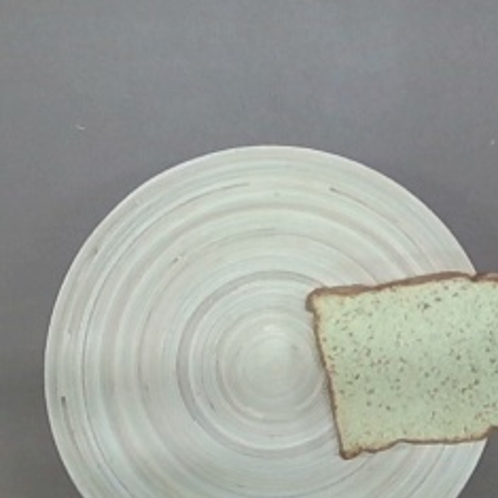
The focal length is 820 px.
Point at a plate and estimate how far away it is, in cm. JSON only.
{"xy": [189, 410], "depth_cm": 56.9}
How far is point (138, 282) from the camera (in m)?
0.55
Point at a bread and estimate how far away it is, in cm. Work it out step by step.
Position in the image: (433, 359)
Opposite edges: (419, 278), (443, 442)
Apparent size = sqrt((443 - 419)**2 + (442 - 278)**2) = 166 px
Physical size ~ 10.8 cm
Depth = focal length * physical size / apparent size = 820 * 10.8 / 166 = 53.3 cm
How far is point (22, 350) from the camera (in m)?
0.58
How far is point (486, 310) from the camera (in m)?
0.51
